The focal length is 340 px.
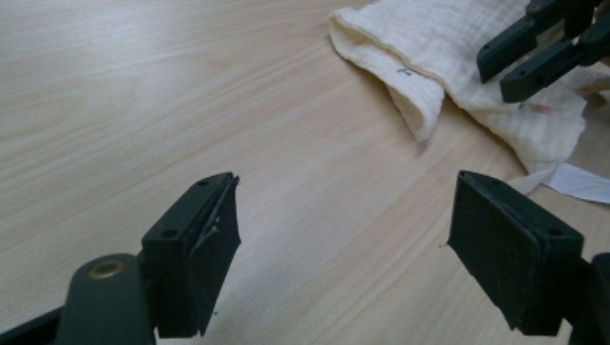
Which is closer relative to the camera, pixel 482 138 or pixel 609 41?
pixel 609 41

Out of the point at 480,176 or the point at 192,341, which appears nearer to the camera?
the point at 480,176

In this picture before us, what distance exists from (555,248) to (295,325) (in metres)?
0.103

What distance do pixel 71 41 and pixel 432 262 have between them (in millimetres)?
236

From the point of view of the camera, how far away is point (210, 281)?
8.0cm

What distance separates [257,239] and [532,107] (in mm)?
212

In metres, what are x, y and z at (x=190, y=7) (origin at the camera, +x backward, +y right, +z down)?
(-0.244, -0.081, -0.118)

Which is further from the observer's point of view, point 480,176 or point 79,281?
point 480,176

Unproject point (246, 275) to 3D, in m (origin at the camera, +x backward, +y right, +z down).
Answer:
(-0.146, -0.025, 0.044)

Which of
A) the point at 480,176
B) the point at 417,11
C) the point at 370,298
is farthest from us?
the point at 417,11

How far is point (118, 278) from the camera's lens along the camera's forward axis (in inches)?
2.48

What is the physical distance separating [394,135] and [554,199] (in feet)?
0.366

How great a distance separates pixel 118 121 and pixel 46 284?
0.083 metres

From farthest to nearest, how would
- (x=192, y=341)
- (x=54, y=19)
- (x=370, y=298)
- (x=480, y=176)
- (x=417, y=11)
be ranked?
(x=417, y=11) → (x=54, y=19) → (x=370, y=298) → (x=192, y=341) → (x=480, y=176)

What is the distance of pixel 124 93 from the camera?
18.7cm

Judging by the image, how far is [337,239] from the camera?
16.5 centimetres

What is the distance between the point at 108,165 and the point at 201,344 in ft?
0.303

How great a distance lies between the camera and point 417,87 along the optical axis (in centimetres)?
22.4

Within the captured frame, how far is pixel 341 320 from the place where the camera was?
0.143 m

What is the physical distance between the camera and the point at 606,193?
0.226m

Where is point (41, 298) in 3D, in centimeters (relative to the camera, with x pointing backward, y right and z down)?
(-12.5, -9.6, 4.6)

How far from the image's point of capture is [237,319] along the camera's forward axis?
0.444 feet

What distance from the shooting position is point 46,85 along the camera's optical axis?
0.584ft
